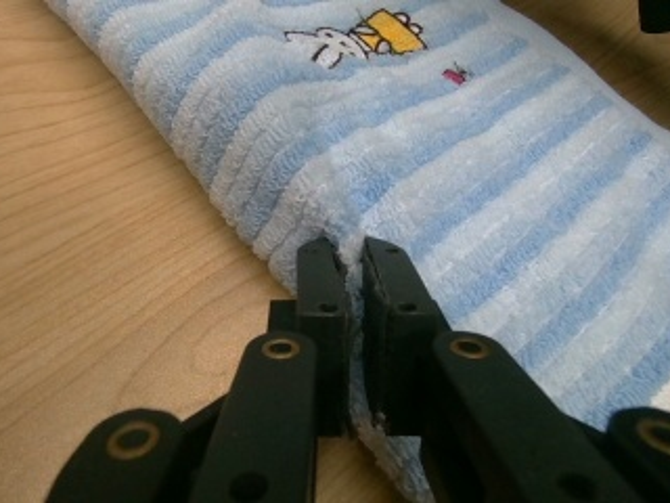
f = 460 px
measured depth of the rabbit (cm) ... 14.2
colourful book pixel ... not in this picture
